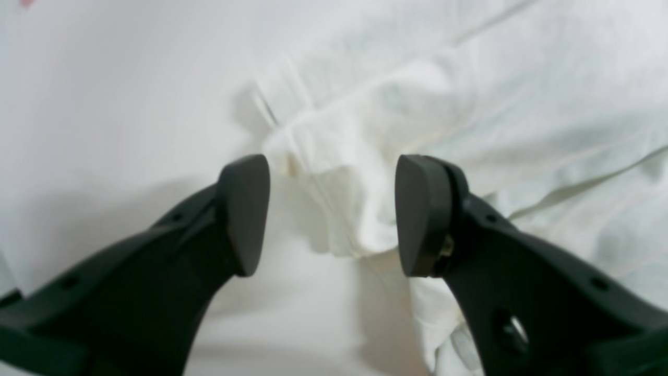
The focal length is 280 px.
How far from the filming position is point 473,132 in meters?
0.142

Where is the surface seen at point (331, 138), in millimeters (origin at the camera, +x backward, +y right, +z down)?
(-147, -4, -27)

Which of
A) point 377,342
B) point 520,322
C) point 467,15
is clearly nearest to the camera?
point 520,322

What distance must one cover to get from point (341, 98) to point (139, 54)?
5.48 inches

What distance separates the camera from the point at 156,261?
65 millimetres

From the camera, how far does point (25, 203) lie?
0.798ft

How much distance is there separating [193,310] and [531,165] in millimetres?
157

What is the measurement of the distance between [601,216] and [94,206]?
33.7 centimetres

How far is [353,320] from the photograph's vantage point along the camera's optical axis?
0.193 metres

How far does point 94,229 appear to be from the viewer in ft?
0.758

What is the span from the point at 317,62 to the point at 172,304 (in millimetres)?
133

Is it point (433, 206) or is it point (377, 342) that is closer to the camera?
point (433, 206)

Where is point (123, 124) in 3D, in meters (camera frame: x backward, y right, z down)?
(-0.197, -0.151, -0.047)

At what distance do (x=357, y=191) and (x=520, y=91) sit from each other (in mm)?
91

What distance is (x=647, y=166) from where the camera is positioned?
135mm

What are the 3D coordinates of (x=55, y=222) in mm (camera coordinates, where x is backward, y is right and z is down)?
(-240, -245, 27)

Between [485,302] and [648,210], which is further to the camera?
[648,210]

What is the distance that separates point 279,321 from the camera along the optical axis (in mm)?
209

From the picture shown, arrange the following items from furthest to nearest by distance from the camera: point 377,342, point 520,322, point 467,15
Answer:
point 377,342, point 467,15, point 520,322

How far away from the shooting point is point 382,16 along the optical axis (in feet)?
0.470

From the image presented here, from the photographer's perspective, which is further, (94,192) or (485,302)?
(94,192)

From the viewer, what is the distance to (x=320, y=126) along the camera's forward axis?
0.146 m

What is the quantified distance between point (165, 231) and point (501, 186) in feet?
0.491
